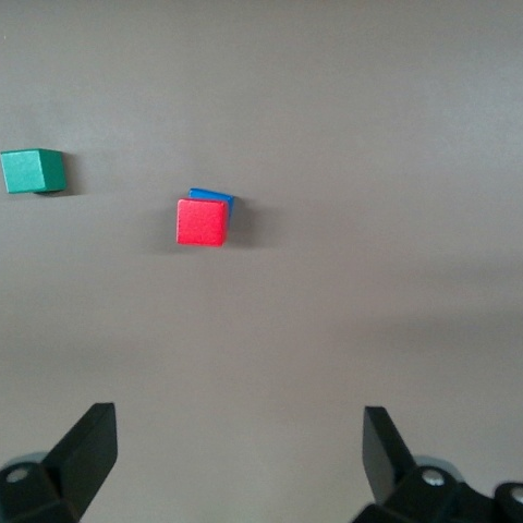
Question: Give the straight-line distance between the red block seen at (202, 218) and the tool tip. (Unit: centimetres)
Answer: 31.6 centimetres

